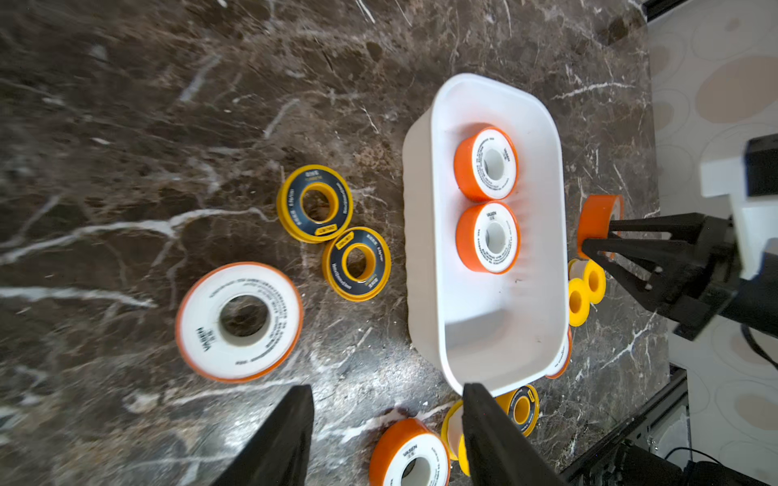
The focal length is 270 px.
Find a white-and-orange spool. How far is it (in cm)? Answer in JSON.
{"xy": [409, 461], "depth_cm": 23.2}
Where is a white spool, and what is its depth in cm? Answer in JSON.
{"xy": [231, 358], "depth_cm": 17.1}
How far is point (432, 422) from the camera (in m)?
0.272
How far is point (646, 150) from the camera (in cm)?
52.3
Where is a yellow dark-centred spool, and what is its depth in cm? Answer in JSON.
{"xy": [312, 177], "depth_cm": 20.5}
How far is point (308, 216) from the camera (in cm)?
22.1
